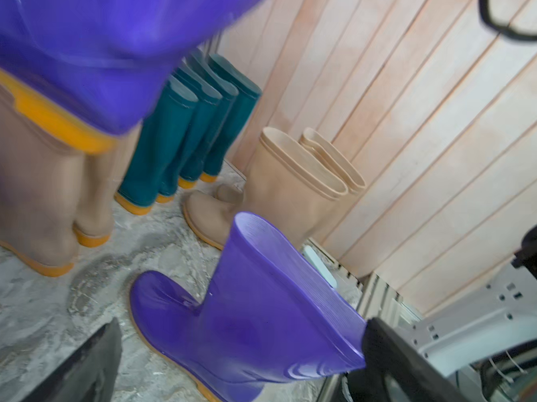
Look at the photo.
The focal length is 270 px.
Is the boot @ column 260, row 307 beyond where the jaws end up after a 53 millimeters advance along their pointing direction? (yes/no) yes
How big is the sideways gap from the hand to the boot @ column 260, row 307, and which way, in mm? 19 to the right
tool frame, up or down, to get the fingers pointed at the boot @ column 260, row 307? down
